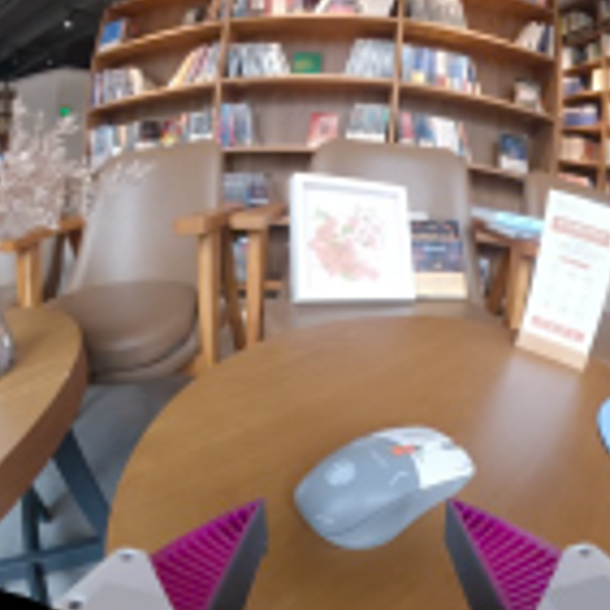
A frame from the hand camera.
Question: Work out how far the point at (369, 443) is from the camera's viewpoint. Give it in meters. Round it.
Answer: Somewhere near 0.23 m.

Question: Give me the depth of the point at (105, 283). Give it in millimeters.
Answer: The depth is 1019 mm.

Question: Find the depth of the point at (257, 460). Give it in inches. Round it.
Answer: Around 10 in.

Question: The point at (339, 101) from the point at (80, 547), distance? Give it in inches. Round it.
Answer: About 85 in.

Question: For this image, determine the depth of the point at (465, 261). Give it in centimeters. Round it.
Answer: About 91 cm from the camera.

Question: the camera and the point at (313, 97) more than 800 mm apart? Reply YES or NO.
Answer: YES.

